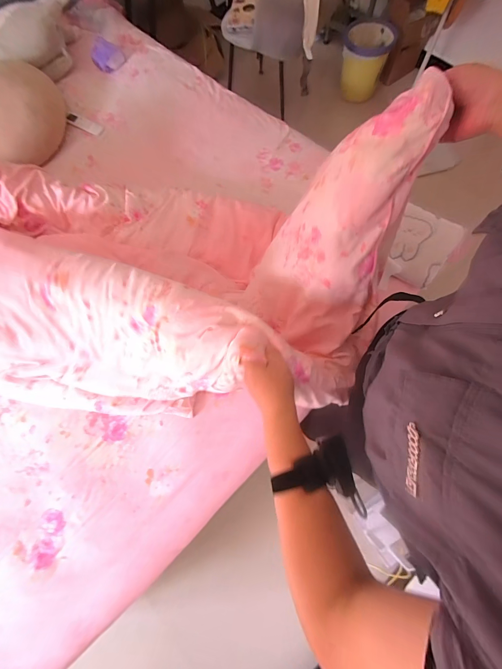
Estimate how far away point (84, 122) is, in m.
1.131
